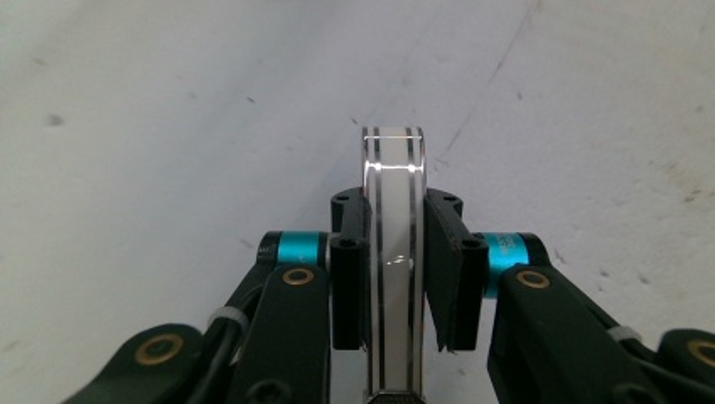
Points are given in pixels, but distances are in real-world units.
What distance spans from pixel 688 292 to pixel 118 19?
10.26 inches

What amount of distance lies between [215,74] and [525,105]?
133 mm

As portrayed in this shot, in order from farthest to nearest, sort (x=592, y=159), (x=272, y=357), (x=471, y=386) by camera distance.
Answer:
1. (x=592, y=159)
2. (x=471, y=386)
3. (x=272, y=357)

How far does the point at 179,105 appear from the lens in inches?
6.09

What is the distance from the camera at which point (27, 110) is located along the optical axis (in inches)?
6.13

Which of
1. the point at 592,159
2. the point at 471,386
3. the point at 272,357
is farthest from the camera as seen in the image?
the point at 592,159

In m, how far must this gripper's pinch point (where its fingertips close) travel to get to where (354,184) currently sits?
0.03

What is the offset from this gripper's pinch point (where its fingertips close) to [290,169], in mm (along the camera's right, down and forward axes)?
(-36, -20, 32)

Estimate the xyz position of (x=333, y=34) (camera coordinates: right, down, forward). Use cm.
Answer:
(-1.1, -7.5, 16.4)

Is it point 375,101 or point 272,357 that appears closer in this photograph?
point 272,357

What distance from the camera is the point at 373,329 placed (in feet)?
0.30

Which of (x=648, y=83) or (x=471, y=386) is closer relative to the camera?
(x=471, y=386)

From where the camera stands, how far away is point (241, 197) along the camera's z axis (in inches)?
5.59

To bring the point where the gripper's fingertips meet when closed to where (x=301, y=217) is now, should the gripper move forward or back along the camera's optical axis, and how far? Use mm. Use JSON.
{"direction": "forward", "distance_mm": 26}

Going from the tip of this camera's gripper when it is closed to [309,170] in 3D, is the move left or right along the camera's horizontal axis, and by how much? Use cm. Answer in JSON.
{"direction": "left", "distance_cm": 2.9}

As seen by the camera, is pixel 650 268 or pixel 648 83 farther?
pixel 648 83

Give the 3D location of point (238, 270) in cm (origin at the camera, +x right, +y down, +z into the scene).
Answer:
(-4.4, 2.5, 13.4)

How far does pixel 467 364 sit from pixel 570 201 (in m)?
0.07

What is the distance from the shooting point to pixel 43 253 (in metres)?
0.14

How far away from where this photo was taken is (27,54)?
164 millimetres

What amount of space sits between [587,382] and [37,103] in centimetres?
21.1

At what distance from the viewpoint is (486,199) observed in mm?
140

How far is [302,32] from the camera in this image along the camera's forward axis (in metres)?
0.17

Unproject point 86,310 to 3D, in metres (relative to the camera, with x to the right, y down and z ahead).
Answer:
(-0.097, 0.039, 0.131)

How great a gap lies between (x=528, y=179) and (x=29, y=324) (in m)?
0.19

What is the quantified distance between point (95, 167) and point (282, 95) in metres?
0.08

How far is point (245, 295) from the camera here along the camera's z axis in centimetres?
7.3
